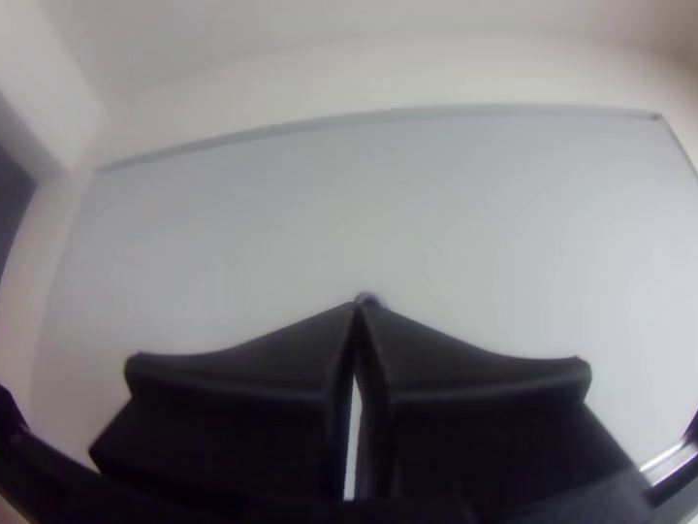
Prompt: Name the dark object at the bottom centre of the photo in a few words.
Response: black gripper fingers

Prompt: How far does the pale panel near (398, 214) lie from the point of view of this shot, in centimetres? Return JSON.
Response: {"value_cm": 60.3}

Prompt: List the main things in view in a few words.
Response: black gripper, large pale panel, pale surround

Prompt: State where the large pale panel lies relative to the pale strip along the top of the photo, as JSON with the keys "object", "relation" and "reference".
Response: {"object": "large pale panel", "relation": "next to", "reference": "pale strip along the top"}

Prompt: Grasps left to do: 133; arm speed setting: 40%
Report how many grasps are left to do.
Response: There are 133 grasps left to do.

